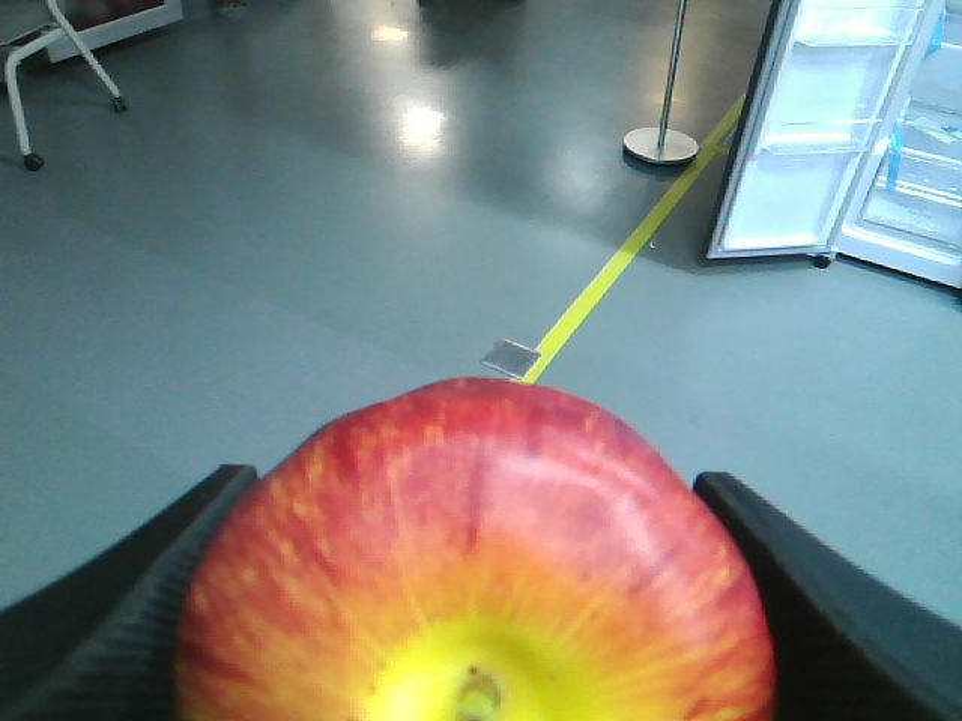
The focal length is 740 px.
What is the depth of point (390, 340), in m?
1.905
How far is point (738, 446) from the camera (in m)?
1.660
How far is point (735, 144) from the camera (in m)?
1.953
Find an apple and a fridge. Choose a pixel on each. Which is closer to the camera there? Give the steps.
Apple: at (475, 549), depth ≈ 8.5 cm
Fridge: at (847, 153), depth ≈ 197.6 cm
Compare the depths: 8.5 < 197.6
Closer to the camera: apple
